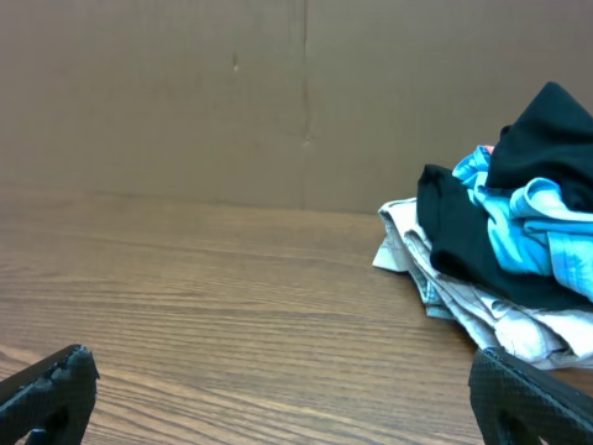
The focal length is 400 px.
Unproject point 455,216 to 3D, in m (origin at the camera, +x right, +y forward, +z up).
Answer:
(0.142, 0.363, 0.005)

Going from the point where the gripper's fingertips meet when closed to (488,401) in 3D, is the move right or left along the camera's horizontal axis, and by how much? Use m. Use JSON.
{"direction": "right", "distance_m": 0.046}

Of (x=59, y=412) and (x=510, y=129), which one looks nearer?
(x=59, y=412)

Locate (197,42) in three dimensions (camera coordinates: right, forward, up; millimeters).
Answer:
(-142, 561, 255)

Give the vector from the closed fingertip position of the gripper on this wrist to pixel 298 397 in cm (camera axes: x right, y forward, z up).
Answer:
(0.5, 22.3, -10.4)

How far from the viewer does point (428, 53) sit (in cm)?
51.3

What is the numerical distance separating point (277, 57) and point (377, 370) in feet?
1.376

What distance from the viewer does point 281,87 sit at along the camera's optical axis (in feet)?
1.863

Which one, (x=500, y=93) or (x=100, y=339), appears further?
(x=500, y=93)

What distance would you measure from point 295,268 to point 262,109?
0.817ft

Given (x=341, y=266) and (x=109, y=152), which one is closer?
(x=341, y=266)

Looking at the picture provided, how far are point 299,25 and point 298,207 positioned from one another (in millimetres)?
268

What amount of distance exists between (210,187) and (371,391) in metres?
0.448

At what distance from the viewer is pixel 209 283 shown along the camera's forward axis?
462 mm

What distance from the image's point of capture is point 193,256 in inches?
20.44

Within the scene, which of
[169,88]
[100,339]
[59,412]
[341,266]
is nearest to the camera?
[59,412]

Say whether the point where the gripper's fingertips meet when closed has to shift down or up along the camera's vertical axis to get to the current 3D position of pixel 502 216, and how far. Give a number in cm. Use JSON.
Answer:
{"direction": "up", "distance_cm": 3.9}

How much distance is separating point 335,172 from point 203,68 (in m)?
0.247

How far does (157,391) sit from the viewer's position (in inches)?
12.65

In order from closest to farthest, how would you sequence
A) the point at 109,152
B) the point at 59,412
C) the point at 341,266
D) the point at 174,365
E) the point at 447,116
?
the point at 59,412 → the point at 174,365 → the point at 341,266 → the point at 447,116 → the point at 109,152

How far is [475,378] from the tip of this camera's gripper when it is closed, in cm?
4.6

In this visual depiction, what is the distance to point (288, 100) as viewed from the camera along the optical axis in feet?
1.888

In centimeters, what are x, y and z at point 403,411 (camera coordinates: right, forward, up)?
(8.1, 30.6, -14.3)

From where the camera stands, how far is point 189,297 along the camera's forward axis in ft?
1.434

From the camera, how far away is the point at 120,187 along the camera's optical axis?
710mm

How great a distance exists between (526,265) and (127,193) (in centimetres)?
62.9

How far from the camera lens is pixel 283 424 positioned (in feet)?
0.969
